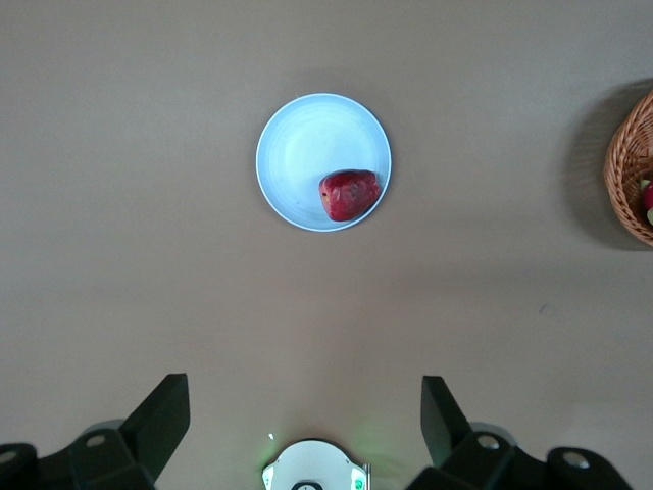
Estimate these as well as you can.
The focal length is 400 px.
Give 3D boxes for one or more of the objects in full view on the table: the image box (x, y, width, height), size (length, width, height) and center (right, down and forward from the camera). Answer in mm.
- light blue plate: [256, 94, 135, 138], [193, 191, 20], [-3, -120, 589] mm

